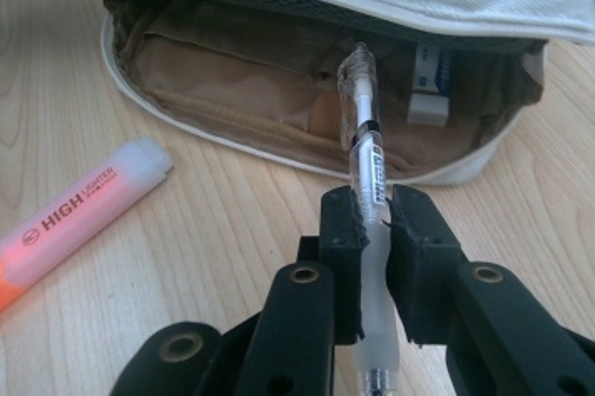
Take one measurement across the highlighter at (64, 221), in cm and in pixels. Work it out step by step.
Physical size ≈ 2.3 cm
Opposite edges: (50, 203), (82, 243)
Size in pixels = √((82 - 50)² + (243 - 203)²) = 51 px
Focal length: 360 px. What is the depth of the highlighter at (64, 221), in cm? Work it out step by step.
Depth = focal length · physical size / size in pixels = 360 · 2.3 / 51 = 16.2 cm
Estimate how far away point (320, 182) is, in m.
0.173
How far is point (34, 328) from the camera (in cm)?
15.2
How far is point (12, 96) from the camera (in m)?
0.209
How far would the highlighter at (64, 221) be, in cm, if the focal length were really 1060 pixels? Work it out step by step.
Depth = focal length · physical size / size in pixels = 1060 · 2.3 / 51 = 47.8 cm
